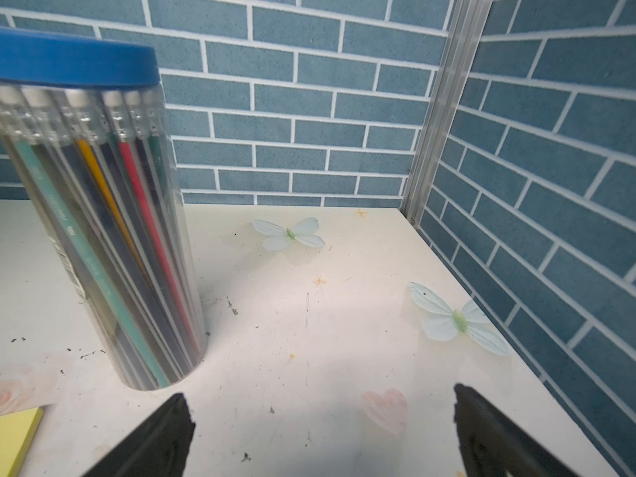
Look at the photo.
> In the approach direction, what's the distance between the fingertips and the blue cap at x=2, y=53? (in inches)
2.1 inches more.
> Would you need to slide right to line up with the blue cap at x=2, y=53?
no
